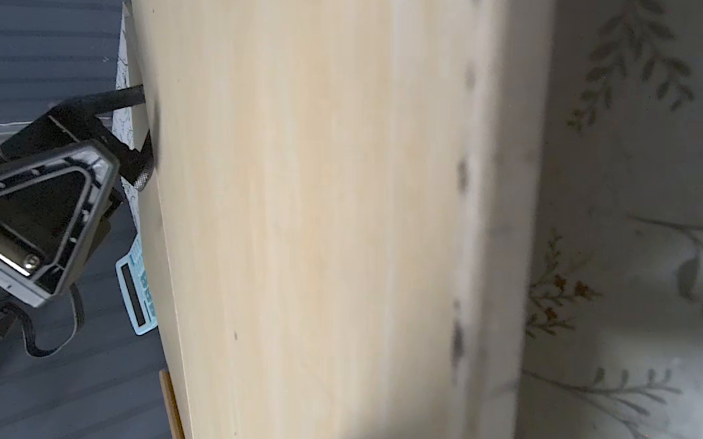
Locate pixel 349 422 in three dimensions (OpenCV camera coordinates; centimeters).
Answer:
(0.0, 3.2, 7.5)

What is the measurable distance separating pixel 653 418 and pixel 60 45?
736 millimetres

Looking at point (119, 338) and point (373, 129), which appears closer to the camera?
point (373, 129)

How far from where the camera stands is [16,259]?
0.24 metres

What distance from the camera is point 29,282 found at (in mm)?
246

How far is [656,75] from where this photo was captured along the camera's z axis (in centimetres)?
9.0

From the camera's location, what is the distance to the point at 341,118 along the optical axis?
2.48 inches

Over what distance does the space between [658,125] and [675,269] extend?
0.03 metres

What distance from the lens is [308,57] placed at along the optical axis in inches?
2.78

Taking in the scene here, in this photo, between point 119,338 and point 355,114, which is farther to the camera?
point 119,338

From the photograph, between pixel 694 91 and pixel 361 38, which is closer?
pixel 361 38

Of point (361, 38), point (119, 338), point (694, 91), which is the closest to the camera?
point (361, 38)

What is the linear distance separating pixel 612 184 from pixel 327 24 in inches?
3.05

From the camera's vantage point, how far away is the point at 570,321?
0.381 ft

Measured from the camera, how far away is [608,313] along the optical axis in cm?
10.7

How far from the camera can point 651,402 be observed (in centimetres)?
10.0

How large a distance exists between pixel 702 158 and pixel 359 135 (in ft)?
0.25

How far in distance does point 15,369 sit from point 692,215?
89.1 cm

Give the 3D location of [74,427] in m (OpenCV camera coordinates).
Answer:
(-0.433, 0.312, 0.759)

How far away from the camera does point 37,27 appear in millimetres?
600

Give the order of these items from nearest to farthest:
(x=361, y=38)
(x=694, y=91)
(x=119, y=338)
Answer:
(x=361, y=38), (x=694, y=91), (x=119, y=338)

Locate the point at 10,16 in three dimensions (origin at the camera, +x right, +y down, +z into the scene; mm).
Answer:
(-372, -207, 575)
